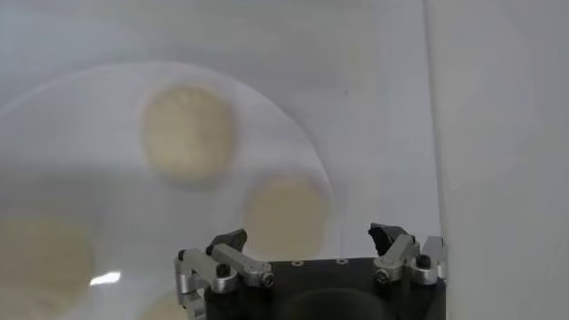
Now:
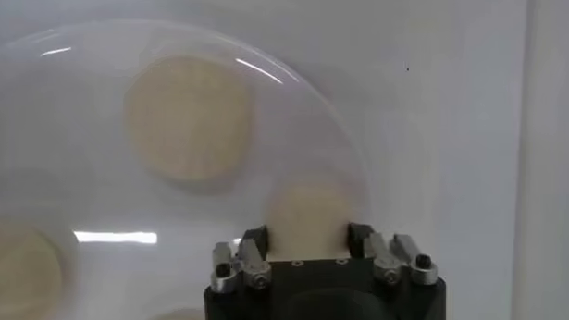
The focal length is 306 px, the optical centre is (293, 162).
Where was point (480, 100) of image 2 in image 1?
[400, 111]
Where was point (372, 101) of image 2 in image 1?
[320, 114]
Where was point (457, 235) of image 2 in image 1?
[395, 214]
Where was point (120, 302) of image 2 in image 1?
[135, 279]
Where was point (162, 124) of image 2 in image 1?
[164, 135]
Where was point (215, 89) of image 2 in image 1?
[203, 107]
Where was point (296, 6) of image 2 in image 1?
[258, 46]
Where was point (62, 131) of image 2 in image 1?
[85, 143]
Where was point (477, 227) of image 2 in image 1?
[409, 207]
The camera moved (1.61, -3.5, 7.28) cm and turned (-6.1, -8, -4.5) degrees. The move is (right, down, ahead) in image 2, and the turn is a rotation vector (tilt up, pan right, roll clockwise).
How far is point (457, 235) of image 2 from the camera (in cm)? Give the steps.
Match in image 1: (395, 214)
Lens distortion: small
Without the rotation = (395, 214) rotated by (6.1, 8, 4.5) degrees = (440, 193)
Parallax in y = 193 − 235 = -42 px
Pixels from centre = 193 − 162 = 31 px
Depth = (focal length × move down − pixels from centre × move ahead) / parallax = (306 × (-3.5) − 31 × 7.28) / (-42) = (-1071 − 225.68) / (-42) = -1296.68 / (-42) = 30.9 cm
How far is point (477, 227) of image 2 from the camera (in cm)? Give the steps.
Match in image 1: (409, 207)
Lens distortion: small
Without the rotation = (409, 207) rotated by (6.1, 8, 4.5) degrees = (456, 187)
Parallax in y = 187 − 227 = -40 px
Pixels from centre = 187 − 162 = 25 px
Depth = (focal length × move down − pixels from centre × move ahead) / parallax = (306 × (-3.5) − 25 × 7.28) / (-40) = (-1071 − 182) / (-40) = -1253 / (-40) = 31.3 cm
